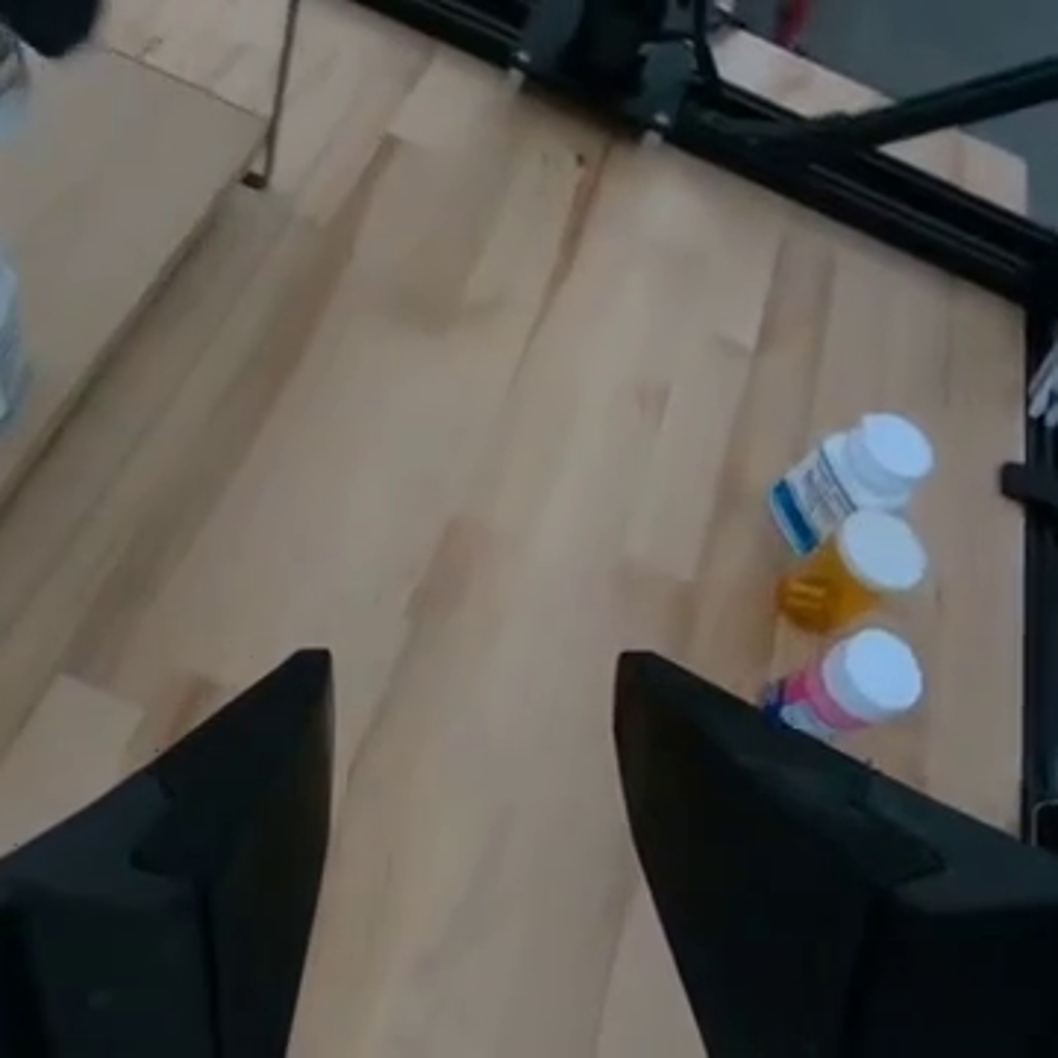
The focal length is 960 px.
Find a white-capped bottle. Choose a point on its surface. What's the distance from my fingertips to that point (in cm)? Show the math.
Where the fingertips would meet: pixel (488, 704), depth ≈ 11.0 cm
White-capped bottle: pixel (853, 689), depth ≈ 42.7 cm
Forward = object depth − fingertip depth = 42.7 − 11.0 = 31.7 cm
Right of the fingertips ≈ 19.4 cm
Down from the fingertips ≈ 4.9 cm
Total distance = √(forward² + right² + down²) = √(31.7² + 19.4² + 4.9²) = 37.5 cm
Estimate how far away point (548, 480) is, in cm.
53.1
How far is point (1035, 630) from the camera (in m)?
0.561
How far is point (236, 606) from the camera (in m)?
0.453
